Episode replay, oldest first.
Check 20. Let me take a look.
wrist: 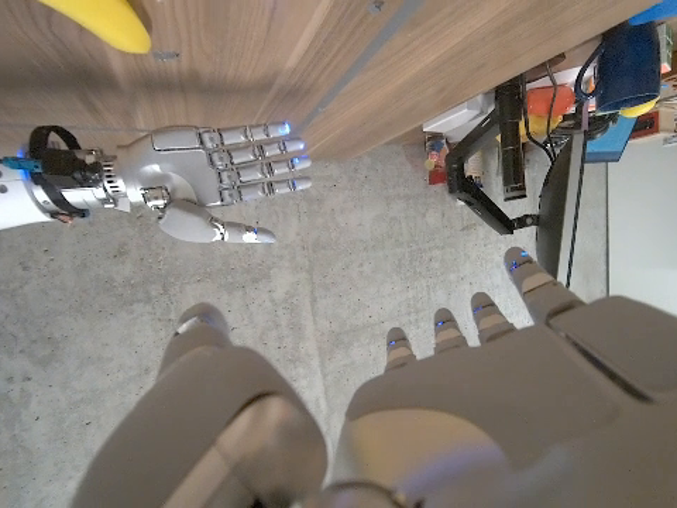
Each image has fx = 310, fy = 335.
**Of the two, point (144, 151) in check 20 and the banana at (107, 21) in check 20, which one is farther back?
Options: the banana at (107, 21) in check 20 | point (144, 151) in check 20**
point (144, 151) in check 20

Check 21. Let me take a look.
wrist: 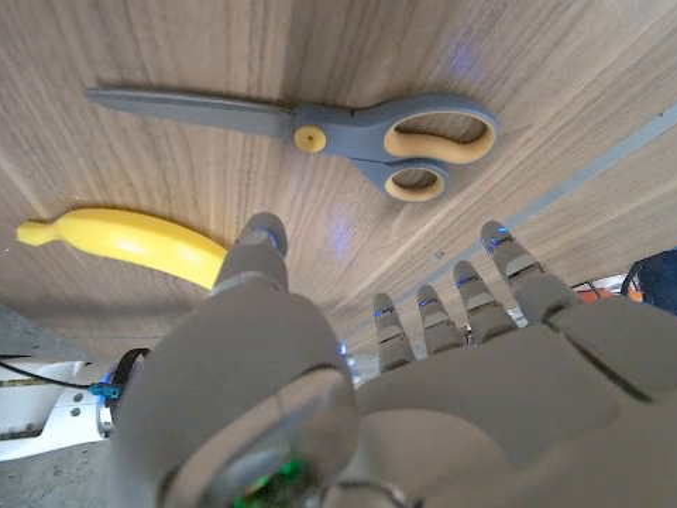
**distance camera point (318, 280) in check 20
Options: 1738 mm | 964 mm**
964 mm

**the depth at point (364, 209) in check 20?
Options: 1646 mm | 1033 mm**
1033 mm

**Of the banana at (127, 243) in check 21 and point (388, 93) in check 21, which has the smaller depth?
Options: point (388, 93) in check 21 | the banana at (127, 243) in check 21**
point (388, 93) in check 21

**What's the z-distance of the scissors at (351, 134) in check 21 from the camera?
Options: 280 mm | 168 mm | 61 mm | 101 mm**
168 mm

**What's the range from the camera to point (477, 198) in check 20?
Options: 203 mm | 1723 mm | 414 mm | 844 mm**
844 mm

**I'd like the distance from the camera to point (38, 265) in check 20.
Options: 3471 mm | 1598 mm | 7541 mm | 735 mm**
735 mm

